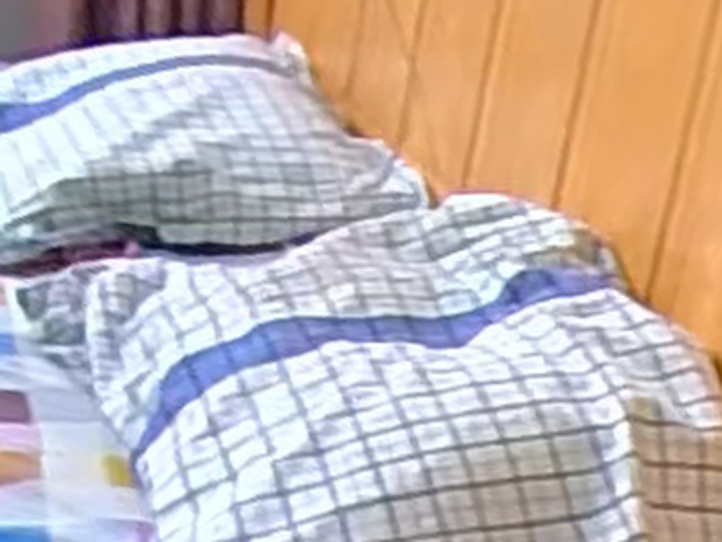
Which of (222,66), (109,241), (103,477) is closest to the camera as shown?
(103,477)

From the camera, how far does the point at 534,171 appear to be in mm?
1625

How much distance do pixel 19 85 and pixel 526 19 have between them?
0.611m

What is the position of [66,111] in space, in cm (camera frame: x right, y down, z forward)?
(-29.5, -16.1, 161.2)

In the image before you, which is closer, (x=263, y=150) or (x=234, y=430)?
(x=234, y=430)

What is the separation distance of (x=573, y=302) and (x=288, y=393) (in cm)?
20.0

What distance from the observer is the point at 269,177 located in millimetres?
1492

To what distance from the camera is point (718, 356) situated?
3.270 feet

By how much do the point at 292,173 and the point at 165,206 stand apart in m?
0.127

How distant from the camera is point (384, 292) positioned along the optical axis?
1100 millimetres

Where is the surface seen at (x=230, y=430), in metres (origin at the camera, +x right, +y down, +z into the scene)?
(-0.077, 0.095, 0.948)

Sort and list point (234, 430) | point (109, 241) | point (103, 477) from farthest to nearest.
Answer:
point (109, 241) → point (103, 477) → point (234, 430)

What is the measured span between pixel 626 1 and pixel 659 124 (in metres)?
0.123

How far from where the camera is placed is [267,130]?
156.9cm

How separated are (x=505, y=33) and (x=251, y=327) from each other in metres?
0.592

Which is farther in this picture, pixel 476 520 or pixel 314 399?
pixel 314 399

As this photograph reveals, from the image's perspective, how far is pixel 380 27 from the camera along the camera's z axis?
1.728 metres

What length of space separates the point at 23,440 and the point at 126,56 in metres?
0.763

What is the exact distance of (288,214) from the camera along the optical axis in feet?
4.791

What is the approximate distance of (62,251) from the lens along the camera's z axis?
1.400 m

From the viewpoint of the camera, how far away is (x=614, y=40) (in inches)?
54.00

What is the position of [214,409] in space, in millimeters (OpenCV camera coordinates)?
(-89, 85, 971)
